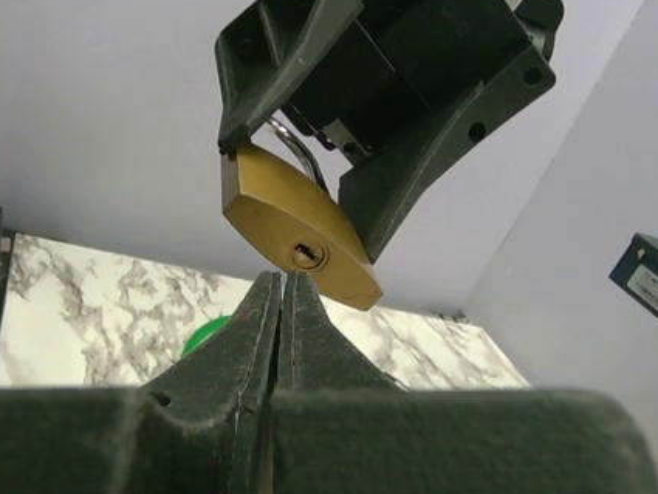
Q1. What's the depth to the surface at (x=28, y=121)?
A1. 0.64 m

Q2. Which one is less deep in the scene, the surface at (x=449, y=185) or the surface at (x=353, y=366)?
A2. the surface at (x=353, y=366)

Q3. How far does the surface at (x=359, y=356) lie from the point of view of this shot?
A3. 0.09 m

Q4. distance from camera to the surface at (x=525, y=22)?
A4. 0.32 m

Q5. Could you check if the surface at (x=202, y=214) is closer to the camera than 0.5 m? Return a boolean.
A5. false

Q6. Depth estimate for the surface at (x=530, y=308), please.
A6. 0.95 m

